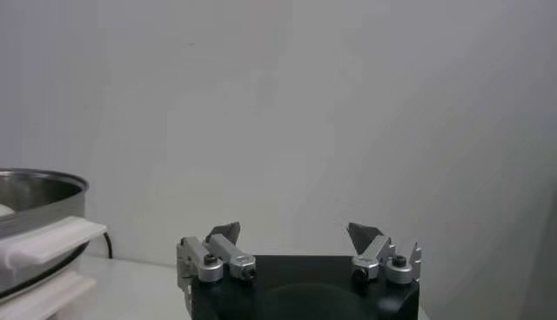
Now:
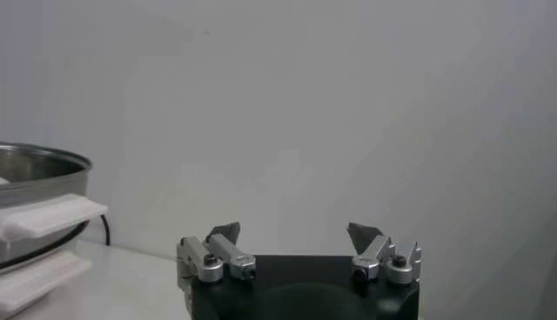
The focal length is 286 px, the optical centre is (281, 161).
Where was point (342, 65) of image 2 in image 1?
[327, 68]
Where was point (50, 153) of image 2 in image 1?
[48, 175]
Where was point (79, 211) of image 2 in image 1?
[80, 233]
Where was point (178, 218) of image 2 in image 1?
[178, 227]
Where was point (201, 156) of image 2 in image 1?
[196, 165]
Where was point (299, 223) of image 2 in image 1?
[296, 225]
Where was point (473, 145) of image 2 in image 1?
[460, 138]
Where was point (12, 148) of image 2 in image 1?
[9, 173]
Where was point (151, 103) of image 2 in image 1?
[143, 116]
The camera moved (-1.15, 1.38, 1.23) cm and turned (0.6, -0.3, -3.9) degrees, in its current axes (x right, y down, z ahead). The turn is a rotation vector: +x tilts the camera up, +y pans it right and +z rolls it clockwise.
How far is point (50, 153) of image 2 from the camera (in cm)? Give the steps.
In image 1: (48, 175)
Lens distortion: small
Without the rotation = (48, 175) rotated by (-0.6, 0.3, 3.9) degrees = (50, 162)
Disparity in y = 162 − 153 = 9 px, too small to triangulate
Depth ≈ 40.5 cm
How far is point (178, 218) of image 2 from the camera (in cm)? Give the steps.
In image 1: (178, 227)
Lens distortion: small
Without the rotation = (178, 227) rotated by (-0.6, 0.3, 3.9) degrees = (175, 223)
Disparity in y = 223 − 218 = 5 px, too small to triangulate
Depth ≈ 59.1 cm
